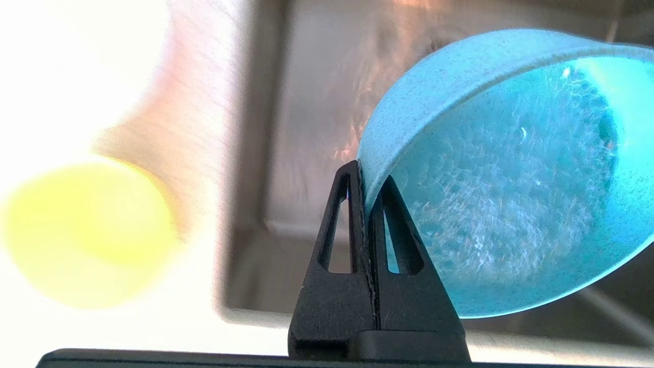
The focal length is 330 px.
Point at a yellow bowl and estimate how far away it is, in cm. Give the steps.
Pixel: (87, 230)
Edges: (63, 165), (120, 303)
Apparent span = √((120 − 63)² + (303 − 165)²) = 149 px
Physical span ≈ 12.6 cm
Distance from the camera = focal length × physical span / apparent span = 330 × 12.6 / 149 = 27.9 cm
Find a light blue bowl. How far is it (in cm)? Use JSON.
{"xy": [506, 179], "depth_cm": 16.1}
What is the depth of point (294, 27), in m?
0.455
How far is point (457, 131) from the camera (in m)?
0.153
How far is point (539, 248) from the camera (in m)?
0.151
